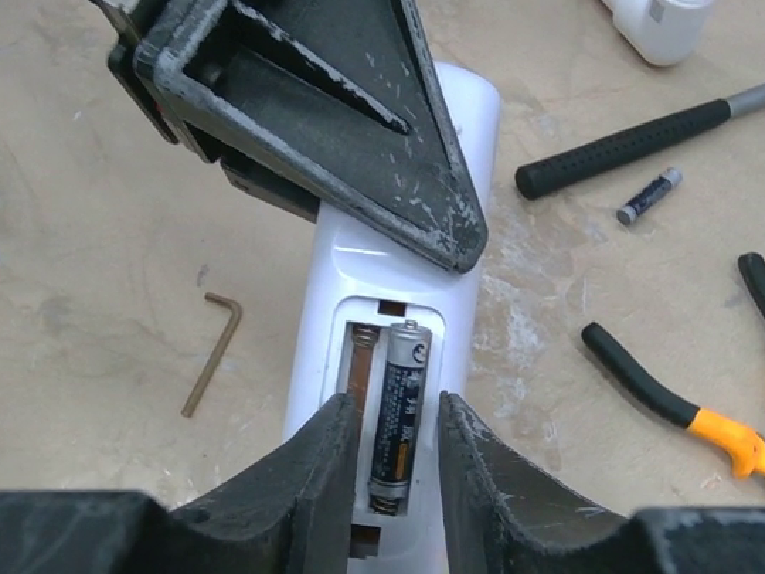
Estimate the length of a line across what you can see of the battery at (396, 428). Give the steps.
Actual span ≈ 4.7 cm
Endpoints: (386, 513), (410, 320)
Span in pixels = √((410 - 386)² + (513 - 320)²) = 194 px
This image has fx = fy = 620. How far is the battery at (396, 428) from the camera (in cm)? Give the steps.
Depth = focal length · actual span / span in pixels = 620 · 4.7 / 194 = 15.0 cm
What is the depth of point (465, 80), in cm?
16.6
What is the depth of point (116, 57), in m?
0.138
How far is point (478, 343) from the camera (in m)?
0.300
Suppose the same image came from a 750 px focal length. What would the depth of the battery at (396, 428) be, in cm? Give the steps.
Depth = focal length · actual span / span in pixels = 750 · 4.7 / 194 = 18.2 cm
